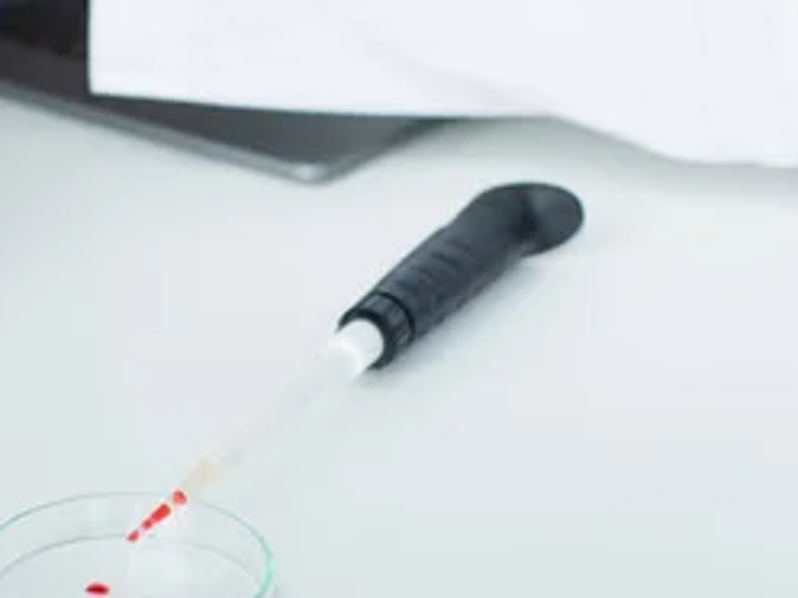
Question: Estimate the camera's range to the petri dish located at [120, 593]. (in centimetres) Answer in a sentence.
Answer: From the viewpoint of this photo, the petri dish located at [120, 593] is 97.2 centimetres away.

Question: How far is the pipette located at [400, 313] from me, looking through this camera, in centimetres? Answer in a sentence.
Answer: The z-distance from the camera to the pipette located at [400, 313] is 106.8 centimetres.

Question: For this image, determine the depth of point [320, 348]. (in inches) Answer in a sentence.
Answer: From the viewpoint of this photo, point [320, 348] is 42.5 inches away.

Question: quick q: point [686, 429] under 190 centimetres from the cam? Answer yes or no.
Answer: Yes.

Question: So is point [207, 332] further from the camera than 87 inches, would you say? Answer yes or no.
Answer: No.

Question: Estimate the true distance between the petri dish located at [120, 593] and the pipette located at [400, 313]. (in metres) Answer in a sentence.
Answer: Measured in 3D, the distance from the petri dish located at [120, 593] to the pipette located at [400, 313] is 0.158 metres.

